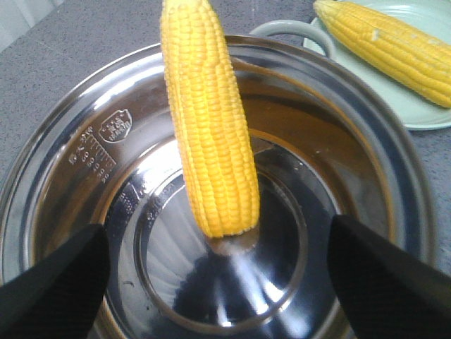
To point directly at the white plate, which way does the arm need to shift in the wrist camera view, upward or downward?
Looks like up.
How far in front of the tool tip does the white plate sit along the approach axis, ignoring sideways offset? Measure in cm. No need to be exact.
The white plate: 31cm.
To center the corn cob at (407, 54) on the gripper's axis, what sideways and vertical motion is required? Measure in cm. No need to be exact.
Jog 18cm to the right and 4cm up.
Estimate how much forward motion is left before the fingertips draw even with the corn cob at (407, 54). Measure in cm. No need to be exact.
23cm in the pointing direction.
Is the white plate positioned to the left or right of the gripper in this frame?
Right, I think.
